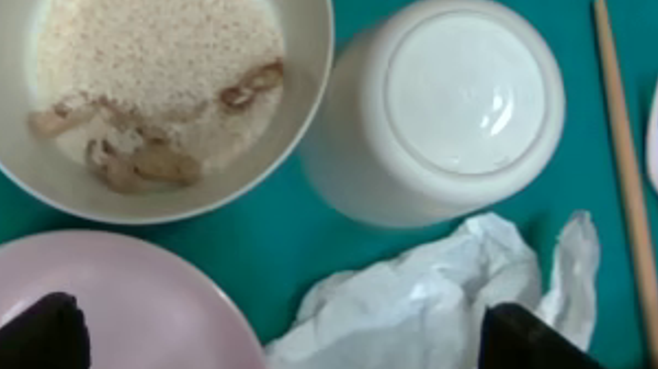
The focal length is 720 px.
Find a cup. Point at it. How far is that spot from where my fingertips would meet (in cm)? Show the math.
Where the fingertips would meet: at (278, 331), depth ≈ 9.5 cm
Cup: at (430, 139), depth ≈ 18.4 cm
Forward = object depth − fingertip depth = 18.4 − 9.5 = 8.9 cm
Right of the fingertips ≈ 3.8 cm
Down from the fingertips ≈ -1.8 cm
Distance = √(forward² + right² + down²) = √(8.9² + 3.8² + (-1.8)²) = 9.8 cm
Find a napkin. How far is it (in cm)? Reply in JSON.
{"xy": [373, 361], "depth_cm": 24.3}
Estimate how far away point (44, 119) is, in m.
0.246
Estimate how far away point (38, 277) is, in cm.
21.9
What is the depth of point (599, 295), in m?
0.265
